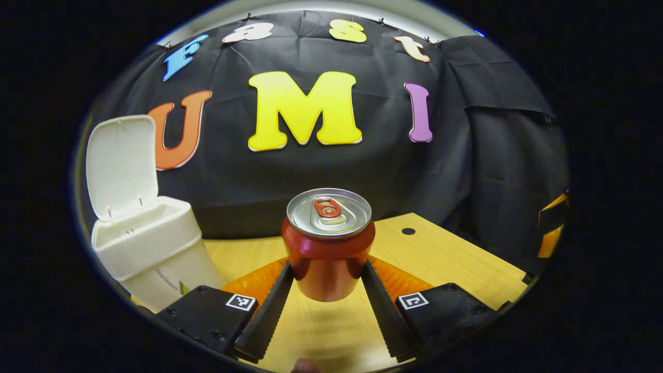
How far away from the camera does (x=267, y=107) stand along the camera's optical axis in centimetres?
40.6

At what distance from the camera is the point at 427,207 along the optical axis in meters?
0.679

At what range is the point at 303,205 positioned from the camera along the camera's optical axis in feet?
0.347

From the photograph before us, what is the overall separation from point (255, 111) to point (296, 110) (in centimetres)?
12.4

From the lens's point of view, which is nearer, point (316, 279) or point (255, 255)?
point (316, 279)

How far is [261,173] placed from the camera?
459 millimetres

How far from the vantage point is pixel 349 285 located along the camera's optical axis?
0.381 feet

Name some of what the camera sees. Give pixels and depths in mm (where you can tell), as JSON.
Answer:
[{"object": "white garbage bin", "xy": [150, 248]}, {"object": "red pop can", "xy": [328, 243], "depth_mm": 89}]

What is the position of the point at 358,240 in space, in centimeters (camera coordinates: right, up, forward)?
(1.7, -3.3, 9.4)

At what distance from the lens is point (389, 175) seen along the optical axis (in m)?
0.569

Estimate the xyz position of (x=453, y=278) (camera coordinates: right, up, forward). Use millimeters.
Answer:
(319, -257, 281)

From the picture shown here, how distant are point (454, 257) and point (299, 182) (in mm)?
565

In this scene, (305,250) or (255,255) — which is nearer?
(305,250)

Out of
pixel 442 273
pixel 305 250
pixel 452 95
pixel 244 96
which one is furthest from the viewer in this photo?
pixel 452 95

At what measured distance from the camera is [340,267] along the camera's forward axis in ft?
0.306

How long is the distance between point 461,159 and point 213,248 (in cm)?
114.4

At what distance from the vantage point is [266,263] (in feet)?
1.341

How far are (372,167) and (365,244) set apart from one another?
0.478 meters
